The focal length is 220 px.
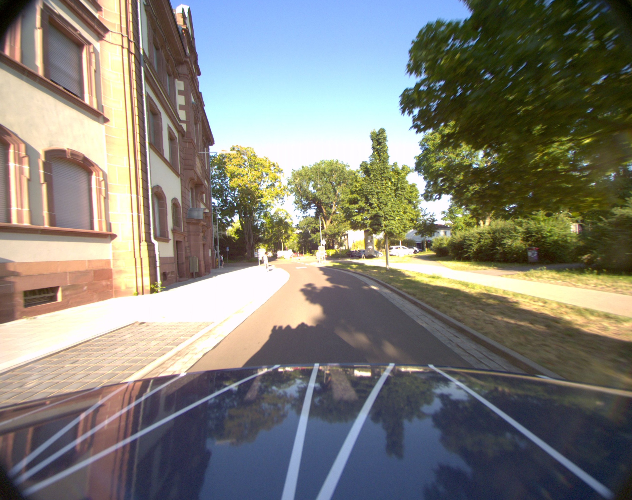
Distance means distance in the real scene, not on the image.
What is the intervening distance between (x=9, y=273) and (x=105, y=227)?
2848mm

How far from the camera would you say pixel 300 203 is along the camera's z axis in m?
54.4

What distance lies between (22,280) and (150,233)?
3.86 meters

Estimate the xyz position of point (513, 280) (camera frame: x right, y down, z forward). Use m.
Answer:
(8.00, 1.14, 9.06)

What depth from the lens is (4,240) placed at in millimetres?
5557

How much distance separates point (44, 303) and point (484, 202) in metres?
11.2

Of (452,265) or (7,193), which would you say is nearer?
(7,193)

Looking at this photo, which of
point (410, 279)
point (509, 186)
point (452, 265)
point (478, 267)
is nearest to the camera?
point (509, 186)

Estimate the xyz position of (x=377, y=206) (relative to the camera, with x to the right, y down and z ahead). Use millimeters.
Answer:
(3555, -2706, 13096)

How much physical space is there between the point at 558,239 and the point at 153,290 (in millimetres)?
18885

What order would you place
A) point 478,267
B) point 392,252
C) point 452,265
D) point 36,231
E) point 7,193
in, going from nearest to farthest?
1. point 7,193
2. point 36,231
3. point 478,267
4. point 452,265
5. point 392,252

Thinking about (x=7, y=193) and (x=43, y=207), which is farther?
(x=43, y=207)

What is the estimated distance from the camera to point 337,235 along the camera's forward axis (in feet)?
152

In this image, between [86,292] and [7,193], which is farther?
[86,292]

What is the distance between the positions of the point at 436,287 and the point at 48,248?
41.2 feet

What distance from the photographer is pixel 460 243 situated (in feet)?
55.9

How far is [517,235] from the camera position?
12.3 meters

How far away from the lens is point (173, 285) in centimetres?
1233

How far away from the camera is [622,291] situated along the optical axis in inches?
242

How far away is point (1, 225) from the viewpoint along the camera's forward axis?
5.69m

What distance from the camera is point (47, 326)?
5.53 metres

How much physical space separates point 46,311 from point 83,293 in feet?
3.30

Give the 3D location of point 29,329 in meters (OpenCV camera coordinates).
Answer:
(-6.91, 1.85, 5.34)
